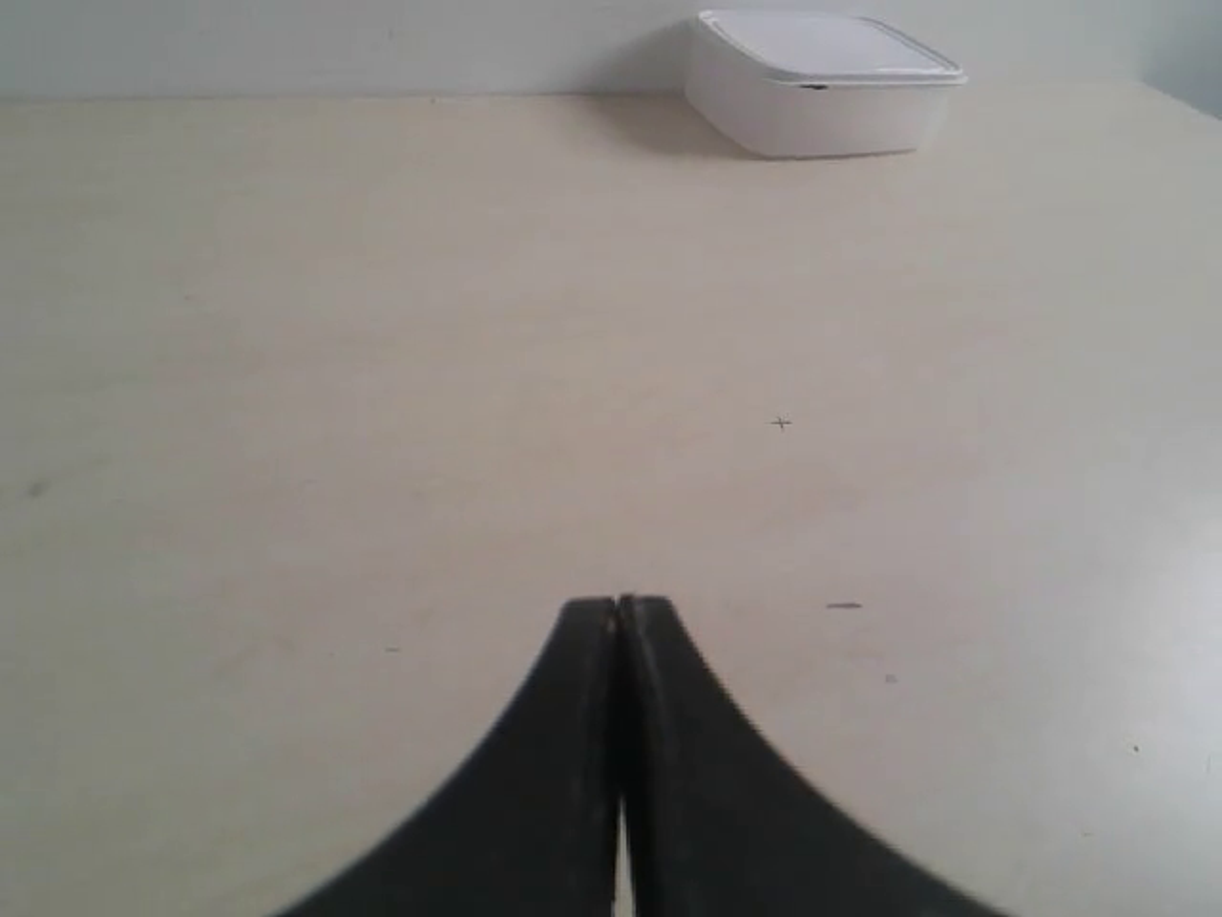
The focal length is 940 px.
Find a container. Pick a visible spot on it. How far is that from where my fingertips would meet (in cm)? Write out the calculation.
Where the fingertips would meet: at (620, 666), depth ≈ 12.0 cm
Container: at (821, 81), depth ≈ 63.5 cm
Ahead = object depth − fingertip depth = 63.5 − 12.0 = 51.5 cm
Right of the fingertips ≈ 14.2 cm
Down from the fingertips ≈ -25.7 cm
Total distance = √(ahead² + right² + down²) = √(51.5² + 14.2² + (-25.7)²) = 59.3 cm
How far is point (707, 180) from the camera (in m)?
0.625
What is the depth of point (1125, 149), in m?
0.806
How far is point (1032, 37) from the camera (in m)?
0.869
